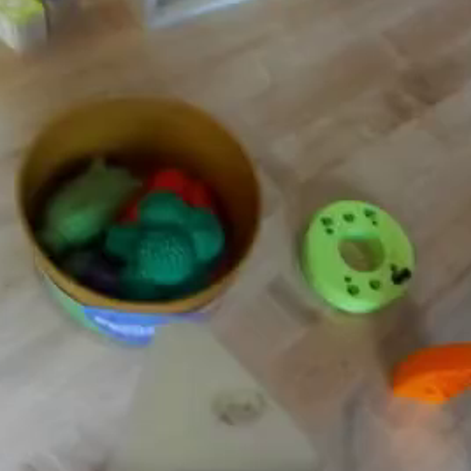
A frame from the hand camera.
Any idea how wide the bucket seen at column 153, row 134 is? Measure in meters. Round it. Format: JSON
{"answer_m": 0.14}

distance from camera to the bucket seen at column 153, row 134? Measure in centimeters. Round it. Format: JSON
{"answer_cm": 41}

